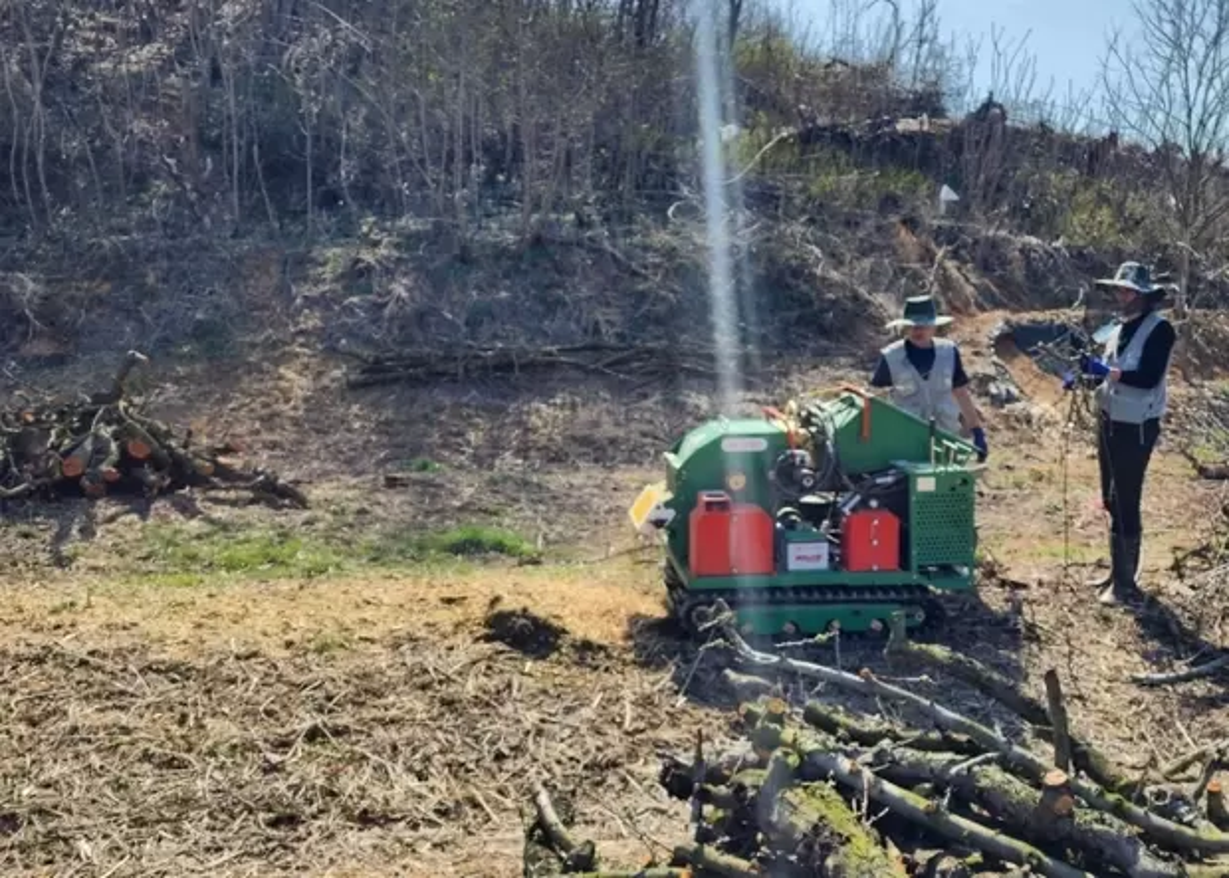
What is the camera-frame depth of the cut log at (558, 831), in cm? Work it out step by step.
Edge pixels: (533, 793), (595, 866)
True span across the view: about 32.2 cm
Span in pixels = sqrt((595 - 533)^2 + (866 - 793)^2) = 96 px
Focal length: about 1340 px
Distance from the camera = focal length * true span / span in pixels = 1340 * 32.2 / 96 = 449.5 cm
